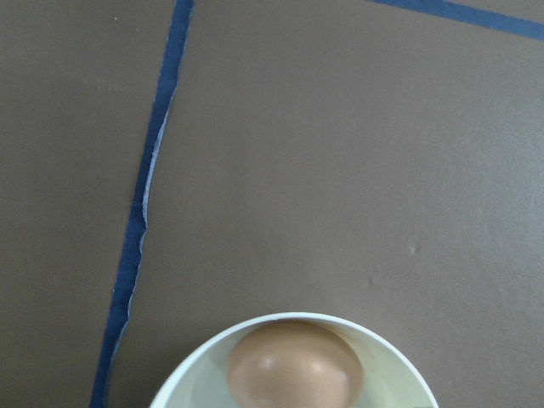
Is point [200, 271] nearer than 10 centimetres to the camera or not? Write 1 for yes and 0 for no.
0
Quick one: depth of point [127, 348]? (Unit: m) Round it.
The estimated depth of point [127, 348] from the camera is 0.19 metres.
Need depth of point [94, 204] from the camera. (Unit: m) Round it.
The camera sees point [94, 204] at a depth of 0.20 metres.
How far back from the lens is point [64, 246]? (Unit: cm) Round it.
The distance from the camera to point [64, 246] is 19 centimetres.
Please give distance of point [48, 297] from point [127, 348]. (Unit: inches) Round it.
Taking depth into account, point [48, 297] and point [127, 348] are 2 inches apart.
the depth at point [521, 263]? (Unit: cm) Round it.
From the viewpoint of this photo, point [521, 263] is 22 centimetres away.
